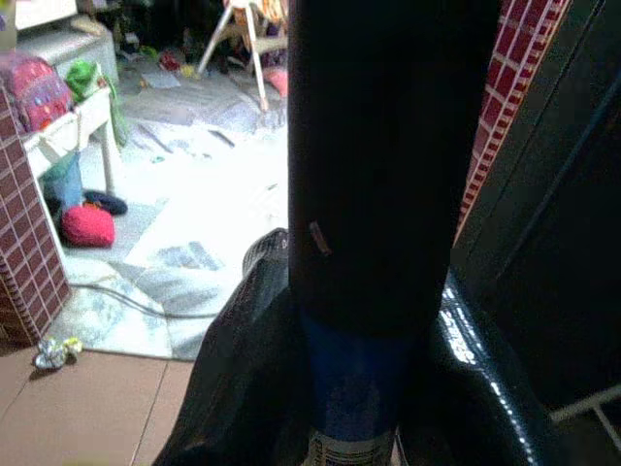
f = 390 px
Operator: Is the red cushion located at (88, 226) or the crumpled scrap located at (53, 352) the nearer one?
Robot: the crumpled scrap
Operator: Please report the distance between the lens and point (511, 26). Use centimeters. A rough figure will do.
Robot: approximately 58 centimeters
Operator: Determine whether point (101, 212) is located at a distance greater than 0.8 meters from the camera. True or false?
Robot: true
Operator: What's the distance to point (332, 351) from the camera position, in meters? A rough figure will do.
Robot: approximately 0.06 meters
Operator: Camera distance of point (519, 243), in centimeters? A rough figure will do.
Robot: approximately 72 centimeters
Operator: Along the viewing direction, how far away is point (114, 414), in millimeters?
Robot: approximately 855 millimeters
